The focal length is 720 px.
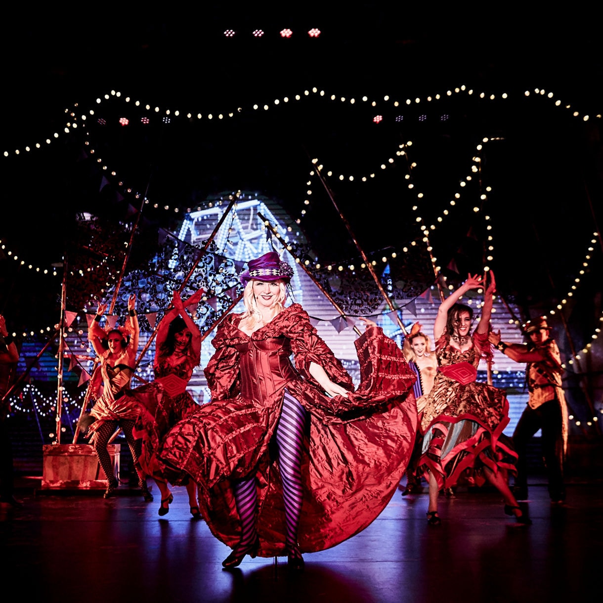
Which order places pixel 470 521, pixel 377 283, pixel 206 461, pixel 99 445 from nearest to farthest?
1. pixel 206 461
2. pixel 470 521
3. pixel 99 445
4. pixel 377 283

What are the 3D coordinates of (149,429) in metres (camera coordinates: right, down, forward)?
(-1.13, 0.96, 5.38)

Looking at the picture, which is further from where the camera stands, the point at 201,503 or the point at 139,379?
the point at 139,379

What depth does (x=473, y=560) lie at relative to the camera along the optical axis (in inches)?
126

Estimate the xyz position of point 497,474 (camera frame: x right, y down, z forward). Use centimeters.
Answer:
(127, 112, 465)

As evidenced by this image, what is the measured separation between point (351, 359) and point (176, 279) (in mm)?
2764

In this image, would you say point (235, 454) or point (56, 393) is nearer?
point (235, 454)

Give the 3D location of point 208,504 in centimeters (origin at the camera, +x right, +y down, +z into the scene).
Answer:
(-46, 100, 354)

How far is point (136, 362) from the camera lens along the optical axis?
7953mm

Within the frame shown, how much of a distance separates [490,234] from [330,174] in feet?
6.92

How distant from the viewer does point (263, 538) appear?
3.51 meters

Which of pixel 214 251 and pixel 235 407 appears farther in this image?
pixel 214 251

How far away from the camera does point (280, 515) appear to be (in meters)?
3.57

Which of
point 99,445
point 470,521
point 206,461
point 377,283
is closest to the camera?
point 206,461

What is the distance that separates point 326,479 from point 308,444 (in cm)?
19

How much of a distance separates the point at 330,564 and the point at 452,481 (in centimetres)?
176

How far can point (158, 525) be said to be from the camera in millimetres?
4574

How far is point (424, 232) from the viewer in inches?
318

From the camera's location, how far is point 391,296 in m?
8.34

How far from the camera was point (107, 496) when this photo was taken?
22.1ft

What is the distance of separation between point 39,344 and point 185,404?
4848 mm

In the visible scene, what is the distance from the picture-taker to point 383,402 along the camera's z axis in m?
3.43

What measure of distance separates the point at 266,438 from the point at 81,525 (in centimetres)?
190
